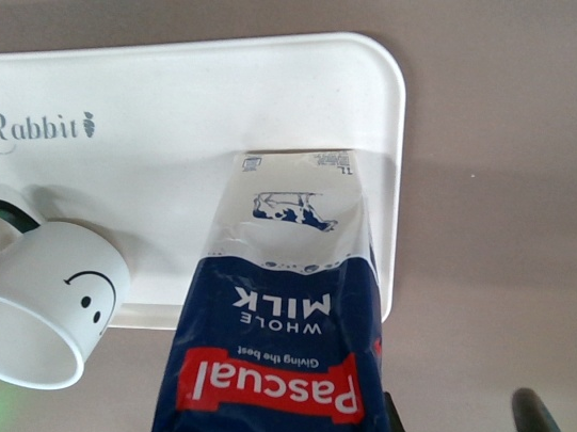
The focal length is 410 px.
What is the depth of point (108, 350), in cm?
40.3
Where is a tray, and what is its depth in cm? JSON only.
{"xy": [180, 128], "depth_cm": 25.2}
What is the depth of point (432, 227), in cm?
27.9
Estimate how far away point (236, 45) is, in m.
0.22
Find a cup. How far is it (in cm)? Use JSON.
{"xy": [43, 309], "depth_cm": 24.4}
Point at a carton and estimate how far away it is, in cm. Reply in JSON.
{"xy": [287, 309], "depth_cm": 14.6}
